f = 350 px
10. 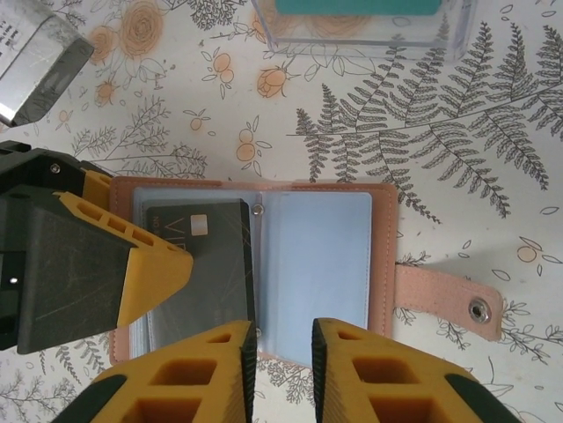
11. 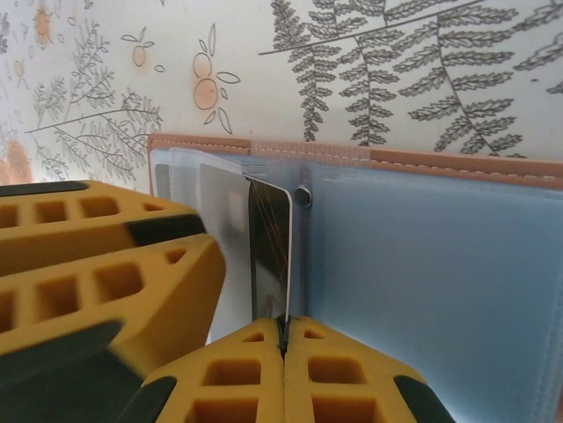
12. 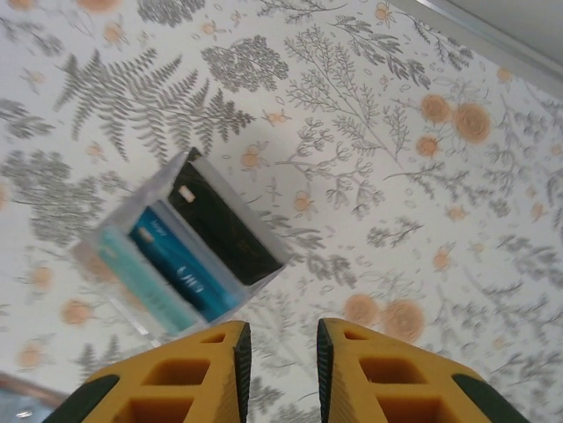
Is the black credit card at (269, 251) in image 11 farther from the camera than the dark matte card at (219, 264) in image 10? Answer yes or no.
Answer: no
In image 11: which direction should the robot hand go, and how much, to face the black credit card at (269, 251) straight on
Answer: left: 0.5 centimetres / up: 1.2 centimetres
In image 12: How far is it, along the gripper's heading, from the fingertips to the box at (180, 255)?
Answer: about 12.4 centimetres
